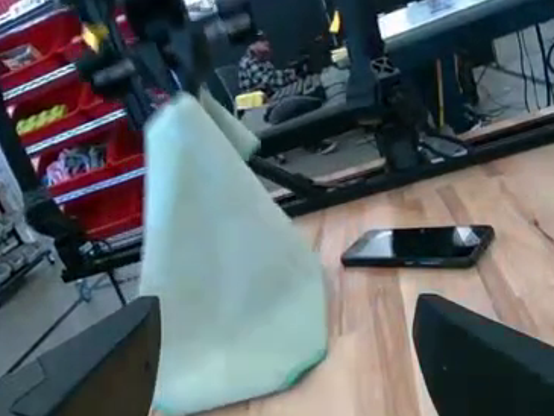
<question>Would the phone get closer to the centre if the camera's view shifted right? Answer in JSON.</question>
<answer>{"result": "yes"}</answer>
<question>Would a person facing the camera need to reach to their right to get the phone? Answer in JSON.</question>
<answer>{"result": "no"}</answer>
